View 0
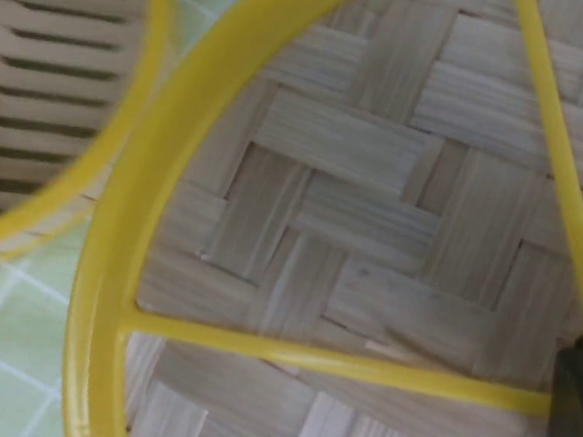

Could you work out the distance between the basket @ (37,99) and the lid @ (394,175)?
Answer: 0.241 metres
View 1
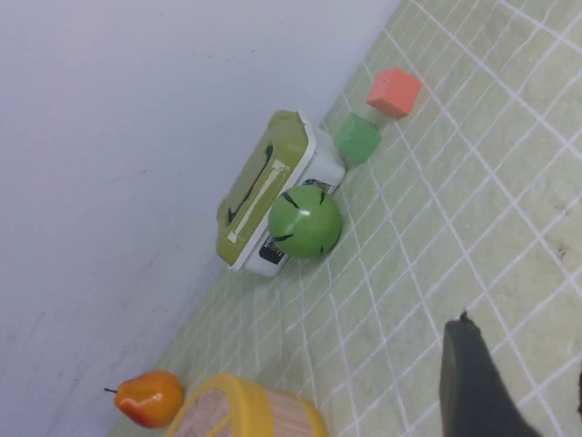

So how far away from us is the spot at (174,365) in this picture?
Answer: 0.951 metres
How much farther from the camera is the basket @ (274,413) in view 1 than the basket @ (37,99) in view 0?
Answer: 0.084 metres
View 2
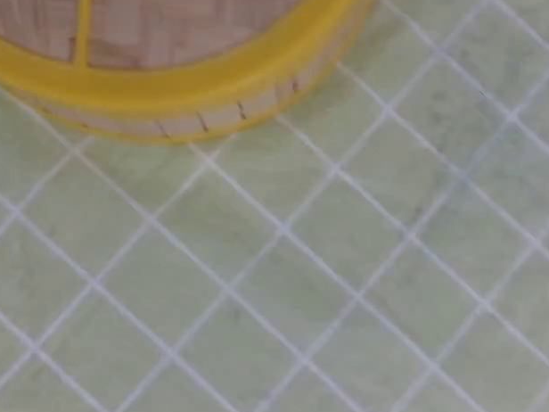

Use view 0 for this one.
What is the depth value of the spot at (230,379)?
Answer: 0.159 metres
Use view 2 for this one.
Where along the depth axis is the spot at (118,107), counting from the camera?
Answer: 0.345 metres
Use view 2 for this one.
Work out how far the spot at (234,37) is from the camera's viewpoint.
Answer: 0.342 metres
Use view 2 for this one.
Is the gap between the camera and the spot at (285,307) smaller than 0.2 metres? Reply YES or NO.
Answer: NO
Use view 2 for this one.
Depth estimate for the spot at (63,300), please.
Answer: 0.400 metres
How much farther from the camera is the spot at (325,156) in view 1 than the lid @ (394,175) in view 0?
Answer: 0.466 metres
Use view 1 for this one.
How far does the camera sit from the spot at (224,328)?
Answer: 0.801 metres
